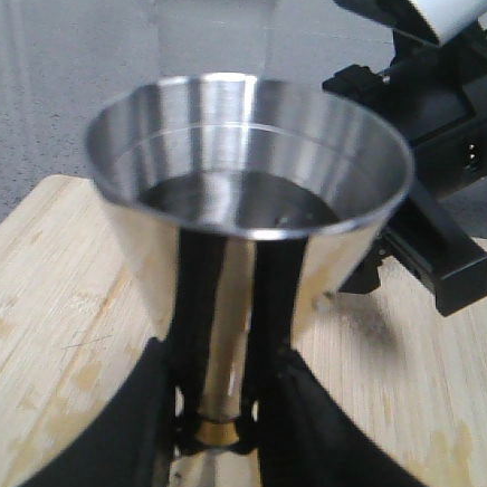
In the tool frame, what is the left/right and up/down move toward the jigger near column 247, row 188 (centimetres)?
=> 0.5 centimeters right, then 4.1 centimeters up
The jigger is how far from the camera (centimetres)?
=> around 10.4 centimeters
